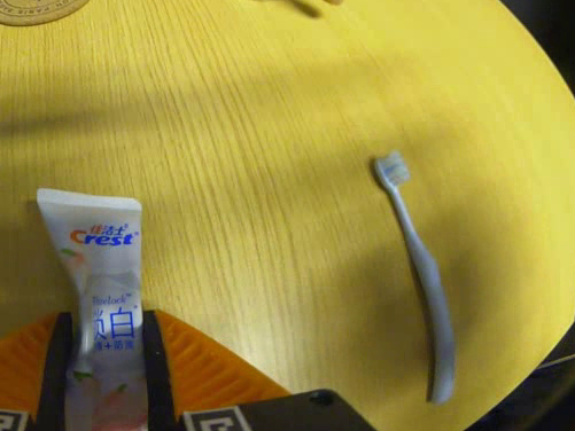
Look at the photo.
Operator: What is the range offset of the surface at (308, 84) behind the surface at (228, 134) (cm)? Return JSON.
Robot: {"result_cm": 3.3}
